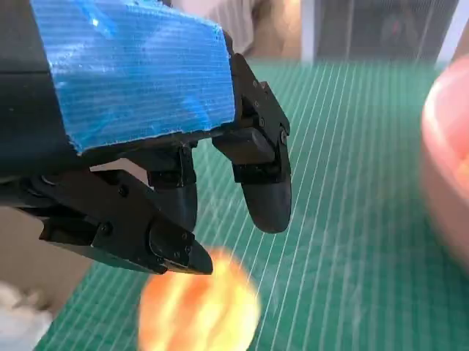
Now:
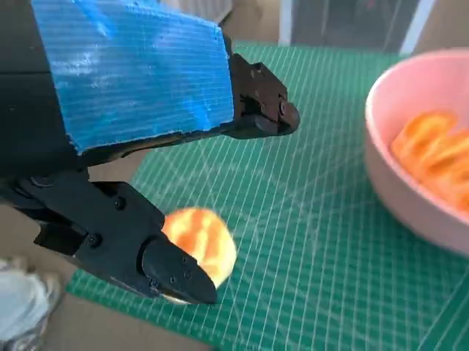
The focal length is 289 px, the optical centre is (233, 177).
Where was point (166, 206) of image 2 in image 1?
hidden
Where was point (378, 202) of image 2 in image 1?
[442, 247]
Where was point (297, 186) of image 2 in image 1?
[328, 223]
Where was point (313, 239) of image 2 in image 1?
[355, 298]
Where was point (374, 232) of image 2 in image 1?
[442, 291]
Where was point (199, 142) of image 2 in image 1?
[209, 170]
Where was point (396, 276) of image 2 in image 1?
out of view
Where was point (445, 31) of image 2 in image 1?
out of view
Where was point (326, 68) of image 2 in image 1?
[357, 84]
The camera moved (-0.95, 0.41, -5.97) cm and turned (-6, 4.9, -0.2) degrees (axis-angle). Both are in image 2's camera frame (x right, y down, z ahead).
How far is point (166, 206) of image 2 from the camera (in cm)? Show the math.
In image 1: hidden, so can't triangulate
Estimated depth ~ 30.7 cm
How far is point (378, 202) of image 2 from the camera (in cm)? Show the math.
In image 1: (442, 247)
Lens distortion: small
Without the rotation = (442, 247) rotated by (6, -4.9, 0.2) degrees = (403, 213)
Shift in x = 403 - 378 = 25 px
Pixels from centre = 403 - 233 = 170 px
Depth = (focal length * move right - pixels from centre * move ahead) / shift = (289 * (-0.95) - 170 * (-5.97)) / 25 = (-274.55 - (-1014.9)) / 25 = 740.35 / 25 = 29.6 cm
